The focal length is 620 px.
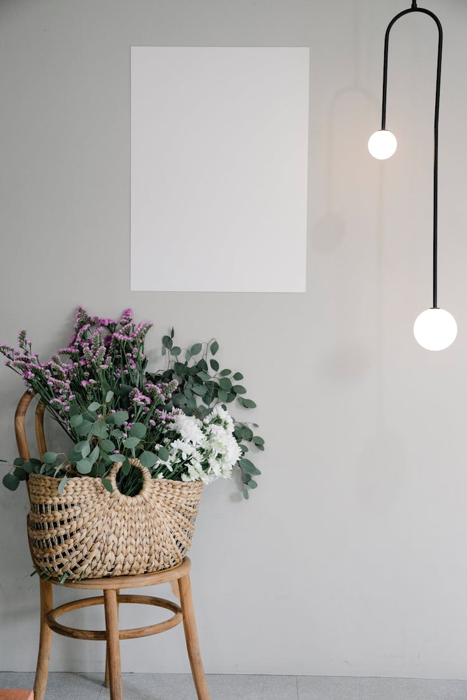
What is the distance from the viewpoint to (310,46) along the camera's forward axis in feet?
6.58

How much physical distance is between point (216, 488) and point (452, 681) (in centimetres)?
99

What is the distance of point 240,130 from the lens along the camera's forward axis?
2020 mm

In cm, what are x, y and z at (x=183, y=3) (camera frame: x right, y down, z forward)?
(-16, -113, 202)

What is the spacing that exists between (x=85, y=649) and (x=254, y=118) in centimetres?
184

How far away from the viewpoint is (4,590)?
80.9 inches

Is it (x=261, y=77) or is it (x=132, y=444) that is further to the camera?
(x=261, y=77)

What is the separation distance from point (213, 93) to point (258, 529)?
1.44m

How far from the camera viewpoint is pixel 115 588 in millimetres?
1608

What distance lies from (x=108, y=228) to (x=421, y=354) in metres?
1.11

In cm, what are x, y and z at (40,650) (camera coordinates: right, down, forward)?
(-56, 88, 180)

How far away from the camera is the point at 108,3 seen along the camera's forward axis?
79.6 inches

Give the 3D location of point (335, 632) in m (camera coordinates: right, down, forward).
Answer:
(0.33, 0.93, 2.03)

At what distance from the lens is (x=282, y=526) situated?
204cm

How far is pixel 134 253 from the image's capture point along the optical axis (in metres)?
2.04

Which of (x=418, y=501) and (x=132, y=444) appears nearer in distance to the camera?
(x=132, y=444)

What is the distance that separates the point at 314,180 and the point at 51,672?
6.03 ft

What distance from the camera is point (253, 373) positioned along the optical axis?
2.04 metres

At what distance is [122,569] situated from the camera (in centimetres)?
162

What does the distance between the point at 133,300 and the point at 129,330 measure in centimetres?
15
